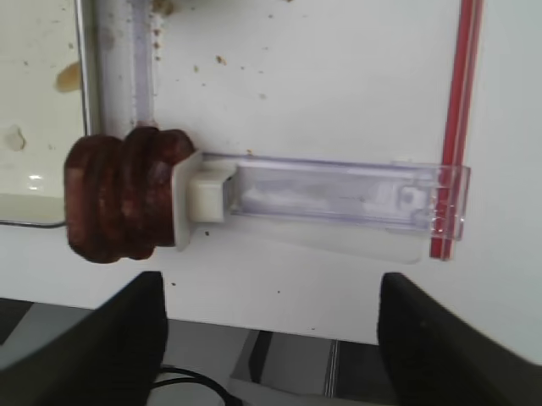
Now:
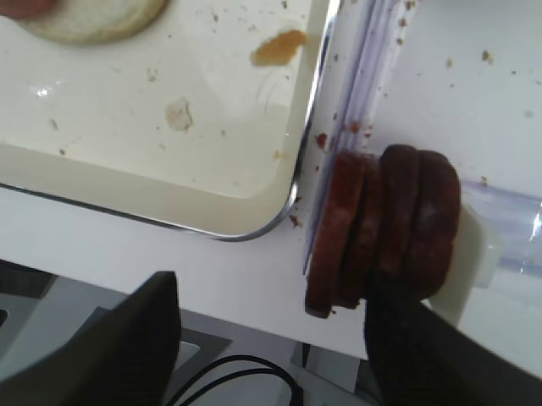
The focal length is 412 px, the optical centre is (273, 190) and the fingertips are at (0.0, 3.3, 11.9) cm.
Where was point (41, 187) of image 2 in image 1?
out of view
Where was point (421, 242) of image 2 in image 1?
[152, 189]
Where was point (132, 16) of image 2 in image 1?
out of view
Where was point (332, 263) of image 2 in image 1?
[75, 210]
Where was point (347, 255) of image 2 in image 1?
[93, 205]
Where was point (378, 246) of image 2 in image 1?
[118, 196]
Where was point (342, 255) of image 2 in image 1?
[88, 205]
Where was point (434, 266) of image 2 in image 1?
[165, 206]
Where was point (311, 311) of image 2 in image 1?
[83, 256]
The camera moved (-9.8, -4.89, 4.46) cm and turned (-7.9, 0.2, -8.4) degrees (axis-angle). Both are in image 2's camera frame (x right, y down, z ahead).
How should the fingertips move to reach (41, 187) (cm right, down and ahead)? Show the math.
In image 1: out of view, so can't triangulate
Depth by eye ≈ 18.4 cm
Right of the camera ≈ -10.2 cm
Down from the camera ≈ -0.1 cm
Offset = (right, down, depth) − fingertips = (-10.2, -0.1, 18.4) − (0.0, 3.3, 11.9) = (-10.2, -3.4, 6.5) cm
Is that point where the fingertips would close? no
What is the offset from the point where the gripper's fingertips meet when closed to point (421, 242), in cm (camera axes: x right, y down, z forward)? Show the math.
In image 1: (152, 189)
Lens distortion: small
With the camera's turn undone = (152, 189) rotated by (7.9, -0.2, 8.4) degrees = (155, 114)
Parallax in x = 155 − 421 = -266 px
Pixels from centre = 155 − 273 = -118 px
Depth = (focal length × move right − pixels from centre × move ahead) / parallax = (412 × (-9.8) − (-118) × 4.46) / (-266) = (-4037.6 − (-526.28)) / (-266) = -3511.32 / (-266) = 13.2 cm
Right of the camera = (x − centre x) × depth / focal length = (421 − 273) × 13.2 / 412 = 4.7 cm
Down from the camera = (y − centre y) × depth / focal length = (242 − 190) × 13.2 / 412 = 1.7 cm
Offset = (right, down, depth) − fingertips = (4.7, 1.7, 13.2) − (0.0, 3.3, 11.9) = (4.7, -1.6, 1.3) cm
Is that point where the fingertips would close? no
